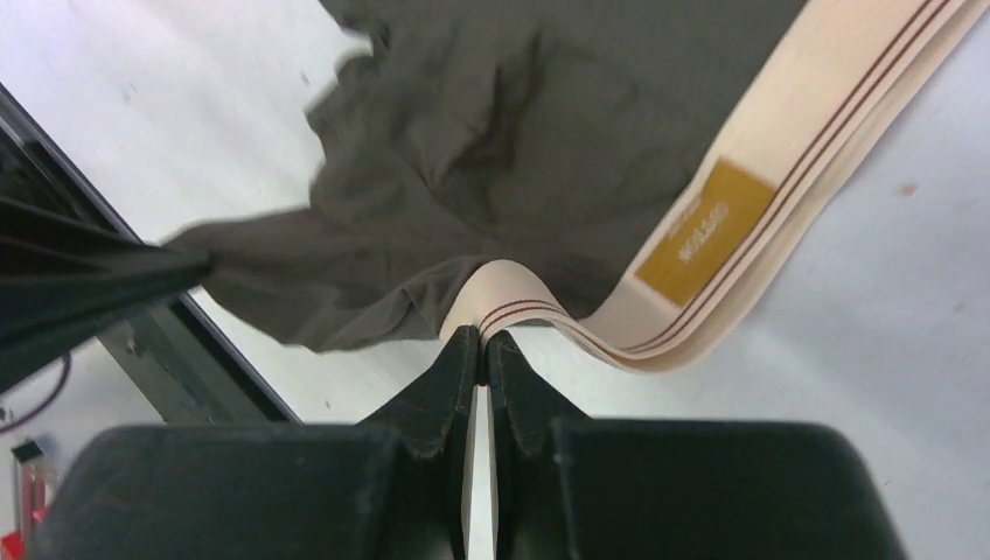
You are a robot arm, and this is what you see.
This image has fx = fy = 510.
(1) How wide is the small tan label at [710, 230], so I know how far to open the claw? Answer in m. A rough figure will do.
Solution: 0.02 metres
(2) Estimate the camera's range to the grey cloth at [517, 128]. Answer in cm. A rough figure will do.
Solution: 22 centimetres
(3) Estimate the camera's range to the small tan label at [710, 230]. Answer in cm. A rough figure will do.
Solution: 19 centimetres
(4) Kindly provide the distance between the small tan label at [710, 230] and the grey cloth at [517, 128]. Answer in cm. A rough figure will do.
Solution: 9 centimetres
